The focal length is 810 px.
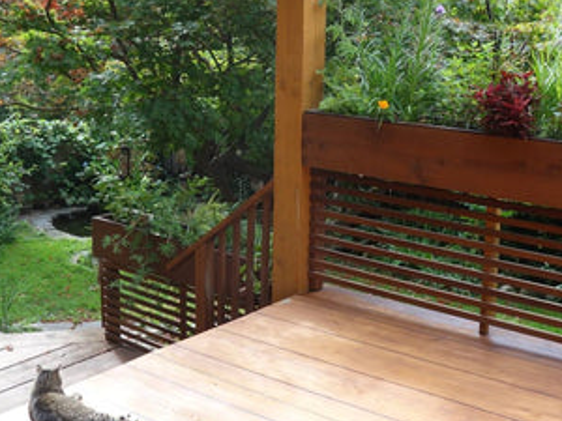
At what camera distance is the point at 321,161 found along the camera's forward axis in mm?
3656

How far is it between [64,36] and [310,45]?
2.78 meters

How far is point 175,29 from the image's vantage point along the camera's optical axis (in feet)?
17.6

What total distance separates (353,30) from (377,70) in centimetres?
204

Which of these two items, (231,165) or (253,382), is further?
(231,165)

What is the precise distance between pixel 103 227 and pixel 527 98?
10.9 feet

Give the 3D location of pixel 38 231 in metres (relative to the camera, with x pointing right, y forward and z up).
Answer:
(-2.77, 9.26, -0.23)

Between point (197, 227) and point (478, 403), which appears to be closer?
point (478, 403)

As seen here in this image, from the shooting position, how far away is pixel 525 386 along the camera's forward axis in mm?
2987

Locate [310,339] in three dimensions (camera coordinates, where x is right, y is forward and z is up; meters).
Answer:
(0.12, 3.39, -0.53)

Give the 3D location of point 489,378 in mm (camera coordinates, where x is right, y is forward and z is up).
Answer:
(769, 3043, -618)

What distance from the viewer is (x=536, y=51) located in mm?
3309

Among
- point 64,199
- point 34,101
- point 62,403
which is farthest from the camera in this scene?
point 64,199

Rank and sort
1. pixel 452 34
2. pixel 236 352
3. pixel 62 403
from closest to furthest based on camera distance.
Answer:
pixel 62 403 → pixel 236 352 → pixel 452 34

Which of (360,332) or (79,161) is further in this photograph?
(79,161)

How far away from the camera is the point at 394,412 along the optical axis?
2804 mm

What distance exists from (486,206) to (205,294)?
196 centimetres

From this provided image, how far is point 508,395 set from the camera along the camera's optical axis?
9.56 ft

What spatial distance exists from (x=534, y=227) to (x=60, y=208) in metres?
8.12

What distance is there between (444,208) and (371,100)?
1.84ft

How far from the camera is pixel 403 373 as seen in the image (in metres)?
3.09

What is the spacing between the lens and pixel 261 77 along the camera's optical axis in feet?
18.5

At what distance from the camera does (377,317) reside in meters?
3.62
